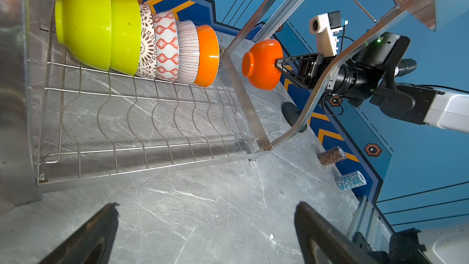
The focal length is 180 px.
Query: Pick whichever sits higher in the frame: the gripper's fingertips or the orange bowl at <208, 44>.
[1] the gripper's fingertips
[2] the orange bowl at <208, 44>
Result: 2
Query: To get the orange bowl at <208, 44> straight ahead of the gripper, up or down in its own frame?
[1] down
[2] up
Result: 2
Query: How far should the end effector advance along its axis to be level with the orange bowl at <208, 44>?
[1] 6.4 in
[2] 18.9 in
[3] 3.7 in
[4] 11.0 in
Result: 4
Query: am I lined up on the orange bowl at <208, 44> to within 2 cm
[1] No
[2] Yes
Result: 1
